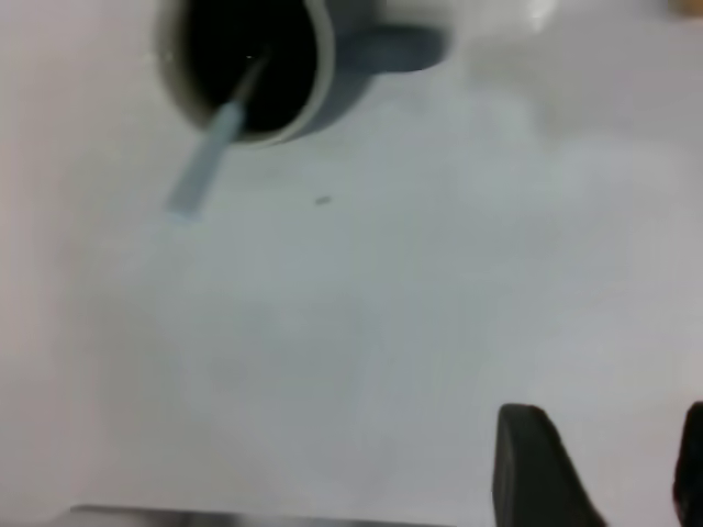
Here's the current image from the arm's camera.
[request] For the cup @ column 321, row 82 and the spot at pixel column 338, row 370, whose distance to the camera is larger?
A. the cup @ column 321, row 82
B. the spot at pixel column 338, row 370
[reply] B
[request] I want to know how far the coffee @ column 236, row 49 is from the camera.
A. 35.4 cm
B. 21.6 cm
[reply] A
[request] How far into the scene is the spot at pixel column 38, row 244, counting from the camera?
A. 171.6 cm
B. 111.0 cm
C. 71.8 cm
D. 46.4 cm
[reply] D
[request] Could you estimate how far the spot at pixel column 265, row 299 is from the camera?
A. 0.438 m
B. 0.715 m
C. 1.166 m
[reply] A
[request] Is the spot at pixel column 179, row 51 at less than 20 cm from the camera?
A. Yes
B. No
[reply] B
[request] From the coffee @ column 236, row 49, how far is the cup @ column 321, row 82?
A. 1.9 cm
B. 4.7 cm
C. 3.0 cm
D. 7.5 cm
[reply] D
